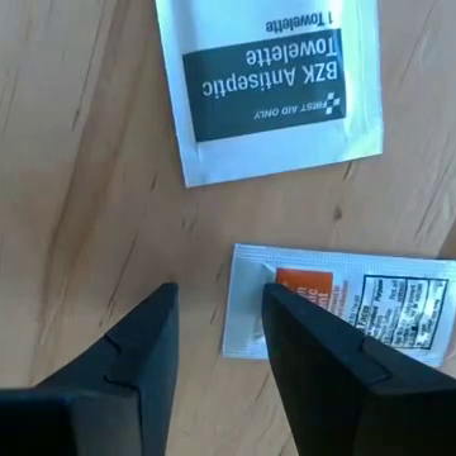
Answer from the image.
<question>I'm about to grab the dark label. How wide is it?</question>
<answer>approx. 1.7 cm</answer>
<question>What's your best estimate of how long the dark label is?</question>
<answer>approx. 3.2 cm</answer>
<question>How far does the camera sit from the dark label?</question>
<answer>approx. 8.4 cm</answer>
